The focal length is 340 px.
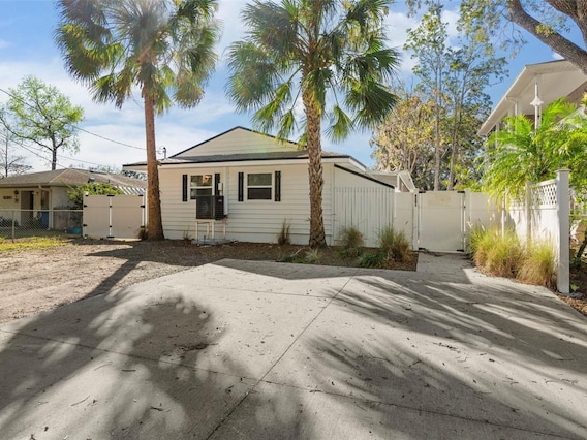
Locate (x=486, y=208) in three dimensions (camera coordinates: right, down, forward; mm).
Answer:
(5267, -325, 9308)

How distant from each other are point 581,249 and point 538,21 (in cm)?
670

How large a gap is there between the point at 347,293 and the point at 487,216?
630 centimetres

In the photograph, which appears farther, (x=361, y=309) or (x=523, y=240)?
(x=523, y=240)

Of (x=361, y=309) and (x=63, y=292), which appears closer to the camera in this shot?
(x=361, y=309)

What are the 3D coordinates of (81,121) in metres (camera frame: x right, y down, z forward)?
(-20.01, -9.30, 31.72)

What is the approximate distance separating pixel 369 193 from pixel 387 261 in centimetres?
398

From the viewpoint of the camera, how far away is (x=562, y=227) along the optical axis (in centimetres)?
509

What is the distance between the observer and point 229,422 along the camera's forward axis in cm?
200

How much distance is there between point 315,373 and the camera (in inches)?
104

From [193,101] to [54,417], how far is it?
1258cm

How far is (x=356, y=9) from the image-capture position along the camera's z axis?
8.70 metres

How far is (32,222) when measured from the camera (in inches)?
839

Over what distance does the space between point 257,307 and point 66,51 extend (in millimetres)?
11549

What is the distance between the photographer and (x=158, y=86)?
1151 centimetres

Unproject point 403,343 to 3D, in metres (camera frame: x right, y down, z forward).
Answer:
(1.05, 1.17, 3.23)

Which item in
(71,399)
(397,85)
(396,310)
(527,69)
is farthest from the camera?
(397,85)

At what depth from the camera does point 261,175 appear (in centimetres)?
1254

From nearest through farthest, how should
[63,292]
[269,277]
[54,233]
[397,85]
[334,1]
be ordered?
1. [63,292]
2. [269,277]
3. [334,1]
4. [54,233]
5. [397,85]

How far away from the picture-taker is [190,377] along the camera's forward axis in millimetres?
2548

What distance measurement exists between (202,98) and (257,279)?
377 inches

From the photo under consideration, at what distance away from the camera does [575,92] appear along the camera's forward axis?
1314 centimetres

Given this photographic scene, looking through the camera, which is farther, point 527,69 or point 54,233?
point 54,233
